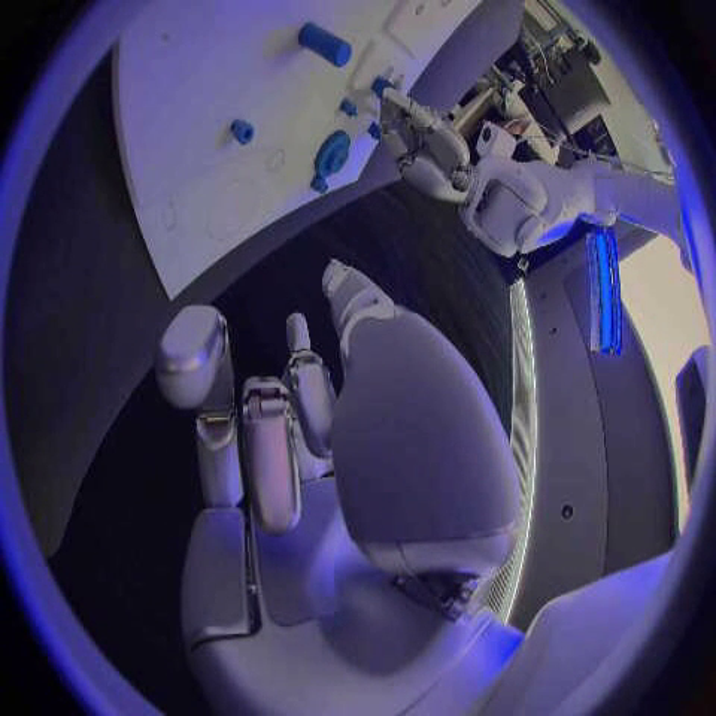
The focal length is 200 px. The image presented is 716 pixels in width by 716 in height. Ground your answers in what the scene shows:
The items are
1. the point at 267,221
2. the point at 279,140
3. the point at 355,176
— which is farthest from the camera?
the point at 355,176

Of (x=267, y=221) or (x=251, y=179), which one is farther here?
(x=267, y=221)

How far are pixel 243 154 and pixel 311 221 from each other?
10.32 inches

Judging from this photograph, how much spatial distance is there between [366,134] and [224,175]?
24.6 centimetres

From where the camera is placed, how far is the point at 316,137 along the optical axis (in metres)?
0.181

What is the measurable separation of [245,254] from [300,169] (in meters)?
0.130

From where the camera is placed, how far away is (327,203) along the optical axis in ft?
1.203

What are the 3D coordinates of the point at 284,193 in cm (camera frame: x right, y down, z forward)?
(-8.7, -17.1, 21.9)

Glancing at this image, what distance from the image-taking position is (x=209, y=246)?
0.563 ft

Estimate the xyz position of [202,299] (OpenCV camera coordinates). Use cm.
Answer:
(-20.9, -6.6, 23.2)

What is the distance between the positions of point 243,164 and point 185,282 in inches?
4.67

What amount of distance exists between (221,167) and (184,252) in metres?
0.075

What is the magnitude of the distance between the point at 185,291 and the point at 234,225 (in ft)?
0.291

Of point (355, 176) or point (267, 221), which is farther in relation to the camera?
point (355, 176)

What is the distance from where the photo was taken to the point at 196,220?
13.1 cm

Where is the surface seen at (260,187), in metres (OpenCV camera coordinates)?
(-0.099, -0.148, 0.175)

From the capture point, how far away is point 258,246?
0.283 metres

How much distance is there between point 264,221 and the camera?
230mm

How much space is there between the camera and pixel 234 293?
11.28 inches

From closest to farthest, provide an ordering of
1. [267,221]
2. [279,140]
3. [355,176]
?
1. [279,140]
2. [267,221]
3. [355,176]

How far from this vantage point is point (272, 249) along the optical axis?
32.7 cm

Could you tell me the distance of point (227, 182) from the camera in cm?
13.3
